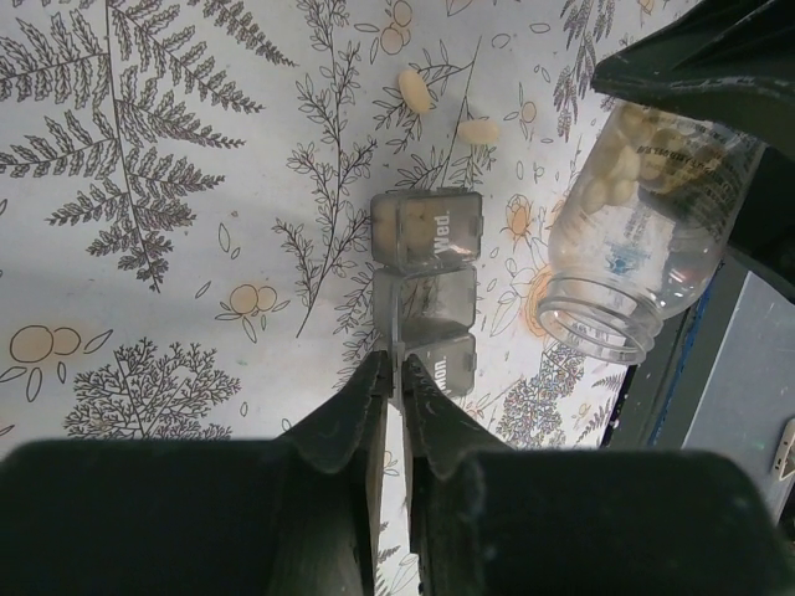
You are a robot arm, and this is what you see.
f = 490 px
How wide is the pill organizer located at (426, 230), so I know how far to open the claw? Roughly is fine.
Approx. 28 mm
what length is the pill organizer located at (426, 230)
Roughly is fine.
Approx. 42 mm
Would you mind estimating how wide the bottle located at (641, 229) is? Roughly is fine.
Approx. 48 mm
